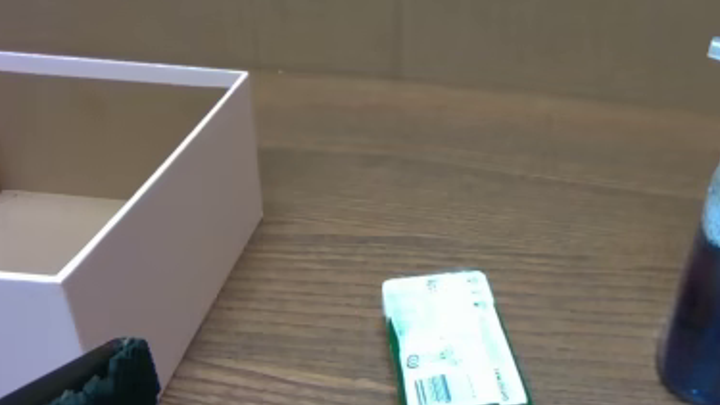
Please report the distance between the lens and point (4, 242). 41.4 centimeters
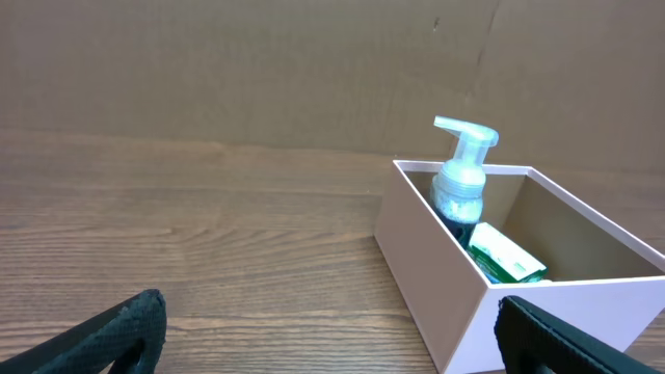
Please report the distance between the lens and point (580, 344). 6.6 centimeters
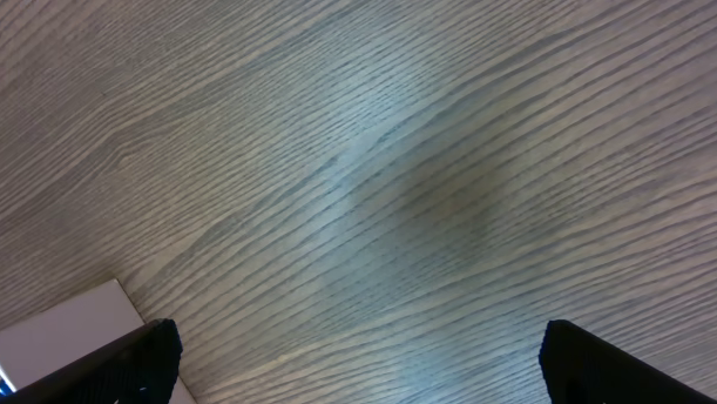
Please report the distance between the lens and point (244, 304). 30.6 centimeters
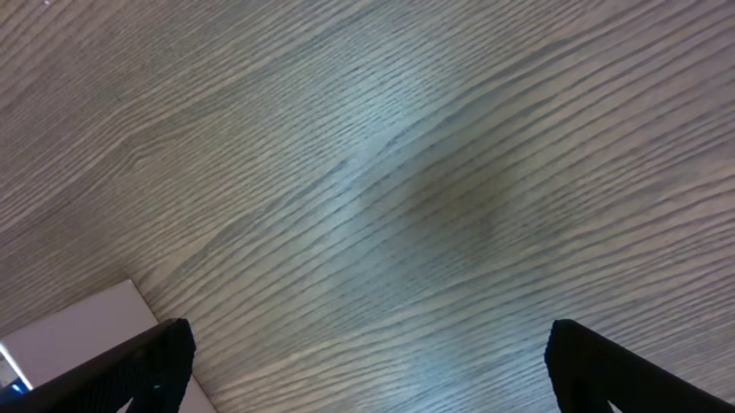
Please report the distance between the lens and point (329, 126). 27.6 centimeters
